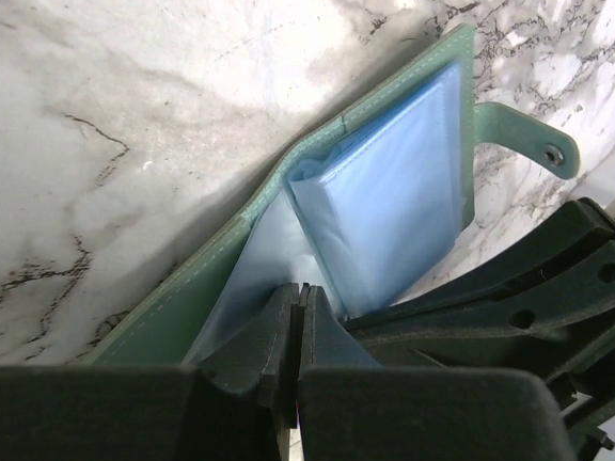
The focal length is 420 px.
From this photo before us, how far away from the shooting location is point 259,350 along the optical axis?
8.6 cm

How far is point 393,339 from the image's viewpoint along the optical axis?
173 mm

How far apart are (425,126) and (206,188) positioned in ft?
0.253

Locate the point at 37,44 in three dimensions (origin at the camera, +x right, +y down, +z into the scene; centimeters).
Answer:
(-4.7, -3.2, 7.5)

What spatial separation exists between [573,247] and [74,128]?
170 millimetres

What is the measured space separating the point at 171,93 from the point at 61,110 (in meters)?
0.023

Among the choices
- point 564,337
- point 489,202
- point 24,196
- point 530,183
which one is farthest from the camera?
point 530,183

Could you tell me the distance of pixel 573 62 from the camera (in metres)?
0.259

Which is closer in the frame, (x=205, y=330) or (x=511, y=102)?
(x=205, y=330)

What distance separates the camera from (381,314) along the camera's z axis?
0.592 feet

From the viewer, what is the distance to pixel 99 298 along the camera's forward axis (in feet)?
0.344

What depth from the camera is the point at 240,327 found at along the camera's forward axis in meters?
0.137

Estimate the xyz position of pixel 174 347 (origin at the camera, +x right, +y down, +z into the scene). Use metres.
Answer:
(-0.039, 0.034, 0.122)

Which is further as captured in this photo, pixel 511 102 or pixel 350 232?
pixel 511 102

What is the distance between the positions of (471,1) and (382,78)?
5.2 centimetres

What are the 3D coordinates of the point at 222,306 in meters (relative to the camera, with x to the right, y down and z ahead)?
(-0.025, 0.023, 0.126)

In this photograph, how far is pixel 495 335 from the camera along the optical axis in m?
0.156

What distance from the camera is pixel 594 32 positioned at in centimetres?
25.8

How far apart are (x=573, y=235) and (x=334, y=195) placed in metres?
0.103

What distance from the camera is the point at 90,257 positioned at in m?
0.098

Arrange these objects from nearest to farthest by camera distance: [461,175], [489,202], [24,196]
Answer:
[24,196], [461,175], [489,202]

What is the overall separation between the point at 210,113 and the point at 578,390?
0.165m
